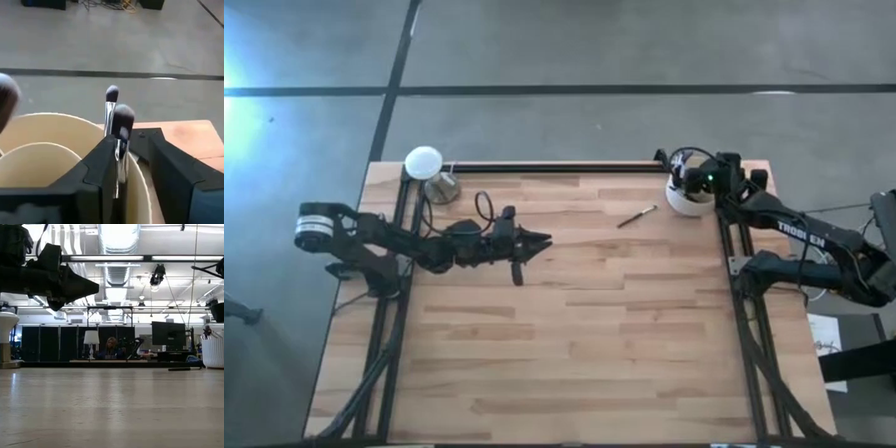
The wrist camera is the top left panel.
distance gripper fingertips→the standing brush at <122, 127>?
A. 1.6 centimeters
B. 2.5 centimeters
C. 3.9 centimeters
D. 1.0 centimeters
C
